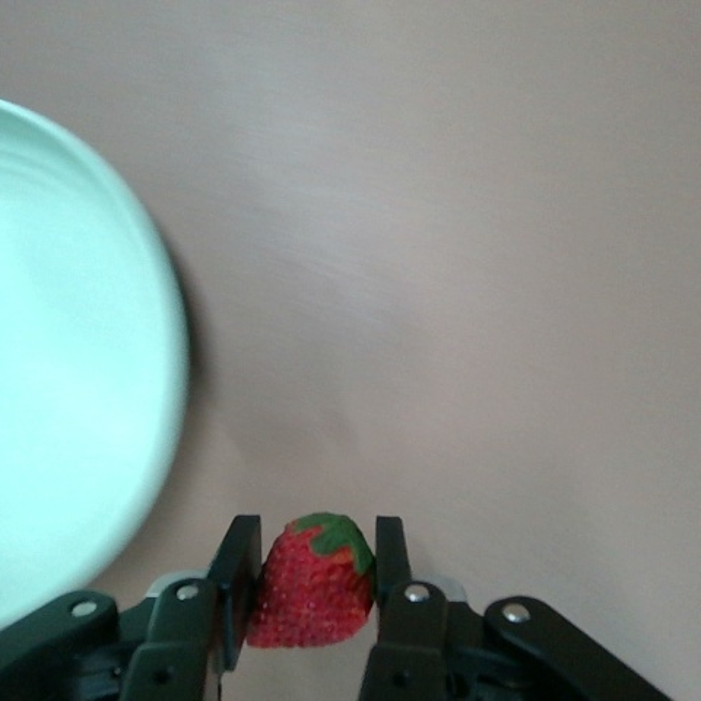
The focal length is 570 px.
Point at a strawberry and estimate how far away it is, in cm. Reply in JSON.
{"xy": [310, 580], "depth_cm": 13.8}
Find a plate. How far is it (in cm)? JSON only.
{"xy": [12, 364], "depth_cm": 22.2}
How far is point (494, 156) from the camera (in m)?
0.217
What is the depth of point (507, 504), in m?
0.213
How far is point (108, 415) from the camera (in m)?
0.215
